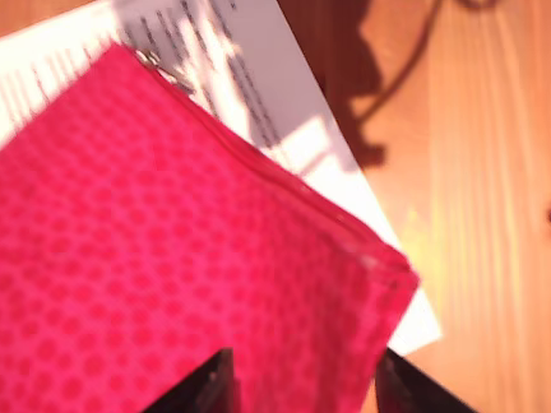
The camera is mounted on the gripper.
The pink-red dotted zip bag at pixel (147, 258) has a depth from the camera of 21 cm.
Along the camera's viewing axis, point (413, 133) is 26 cm out.
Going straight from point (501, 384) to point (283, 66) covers 17 cm.
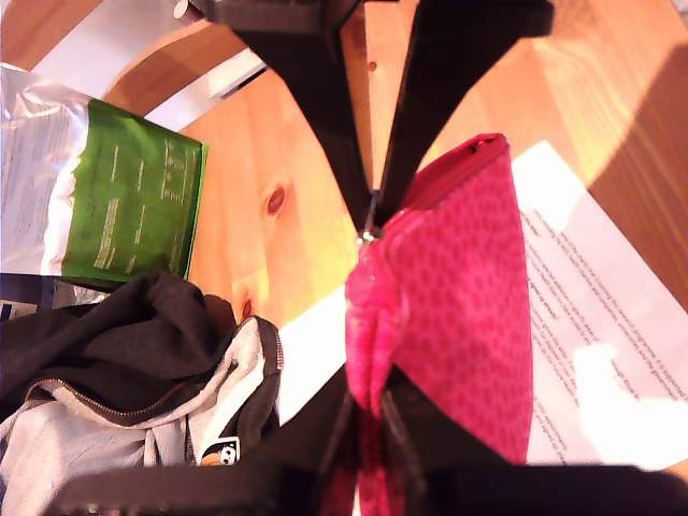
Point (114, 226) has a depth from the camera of 45 cm.
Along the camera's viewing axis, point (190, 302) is 42 cm out.
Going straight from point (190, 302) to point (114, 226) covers 11 cm.
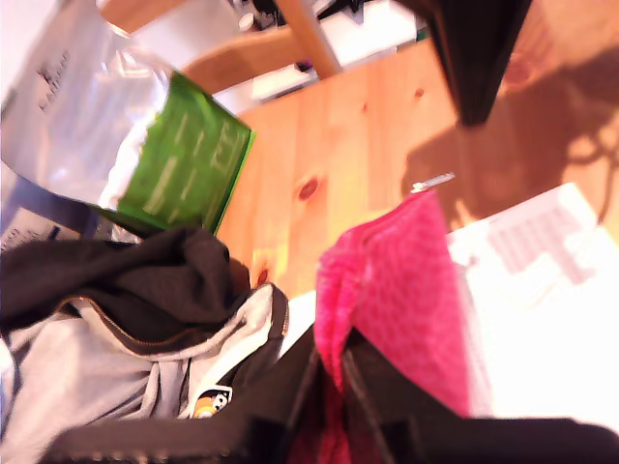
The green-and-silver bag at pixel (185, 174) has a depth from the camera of 48 cm.
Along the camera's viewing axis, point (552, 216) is 35 cm out.
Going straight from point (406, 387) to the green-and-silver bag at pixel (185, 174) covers 44 cm.
